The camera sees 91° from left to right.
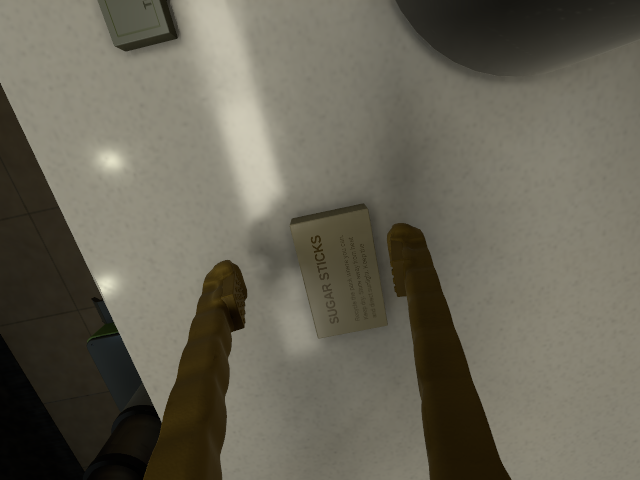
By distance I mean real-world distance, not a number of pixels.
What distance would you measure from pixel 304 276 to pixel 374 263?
0.046 metres

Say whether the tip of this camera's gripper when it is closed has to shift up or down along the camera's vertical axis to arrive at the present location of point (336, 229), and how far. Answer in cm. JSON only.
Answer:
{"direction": "up", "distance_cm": 1.9}

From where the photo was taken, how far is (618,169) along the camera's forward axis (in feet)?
0.672

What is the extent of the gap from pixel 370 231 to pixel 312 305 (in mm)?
64

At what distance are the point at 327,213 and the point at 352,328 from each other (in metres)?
0.082

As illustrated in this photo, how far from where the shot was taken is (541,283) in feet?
0.752

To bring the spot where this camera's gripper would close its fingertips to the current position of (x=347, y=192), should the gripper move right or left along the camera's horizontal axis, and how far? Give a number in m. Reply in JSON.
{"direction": "right", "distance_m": 0.021}

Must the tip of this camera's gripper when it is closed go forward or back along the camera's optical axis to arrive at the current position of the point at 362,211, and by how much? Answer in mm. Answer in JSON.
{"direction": "forward", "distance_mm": 20}

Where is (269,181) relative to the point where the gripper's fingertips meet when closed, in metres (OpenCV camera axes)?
(-0.030, -0.051, 0.031)

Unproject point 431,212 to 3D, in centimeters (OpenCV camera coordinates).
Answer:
(7.5, -1.9, 21.2)

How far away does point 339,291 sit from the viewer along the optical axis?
0.686 feet

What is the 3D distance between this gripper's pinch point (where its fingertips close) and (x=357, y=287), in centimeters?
4.9

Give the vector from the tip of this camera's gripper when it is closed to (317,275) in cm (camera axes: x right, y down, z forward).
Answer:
(0.1, 1.0, 3.2)

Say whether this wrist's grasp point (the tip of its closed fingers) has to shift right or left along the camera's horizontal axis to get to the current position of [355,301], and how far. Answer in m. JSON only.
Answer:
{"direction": "right", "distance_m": 0.027}

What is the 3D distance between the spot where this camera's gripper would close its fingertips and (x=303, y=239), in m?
0.029

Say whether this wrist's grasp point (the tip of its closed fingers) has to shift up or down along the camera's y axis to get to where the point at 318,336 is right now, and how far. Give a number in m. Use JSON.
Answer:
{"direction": "down", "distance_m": 0.055}

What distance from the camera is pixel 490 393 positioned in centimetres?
25.9

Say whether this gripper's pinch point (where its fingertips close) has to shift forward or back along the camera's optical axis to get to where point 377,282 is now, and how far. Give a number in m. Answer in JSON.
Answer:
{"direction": "forward", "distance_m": 0.035}

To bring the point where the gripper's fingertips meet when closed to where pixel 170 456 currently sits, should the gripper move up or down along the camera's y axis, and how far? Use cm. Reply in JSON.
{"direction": "down", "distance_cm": 3.4}

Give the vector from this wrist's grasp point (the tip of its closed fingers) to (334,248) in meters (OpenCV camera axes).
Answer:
(0.012, -0.007, 0.027)
